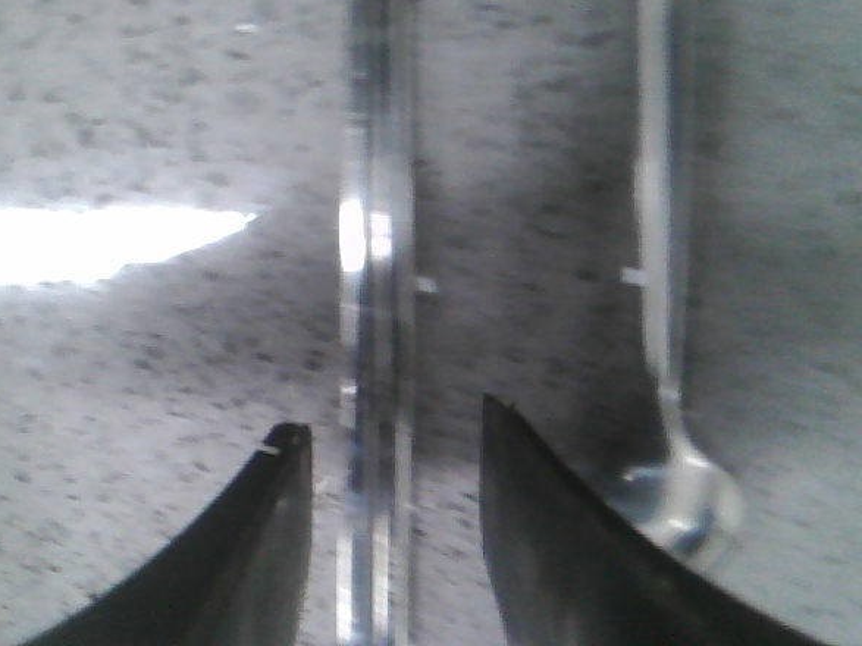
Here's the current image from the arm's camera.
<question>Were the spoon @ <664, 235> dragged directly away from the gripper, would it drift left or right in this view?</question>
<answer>right</answer>
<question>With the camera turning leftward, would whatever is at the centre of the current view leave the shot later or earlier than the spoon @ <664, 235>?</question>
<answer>later</answer>
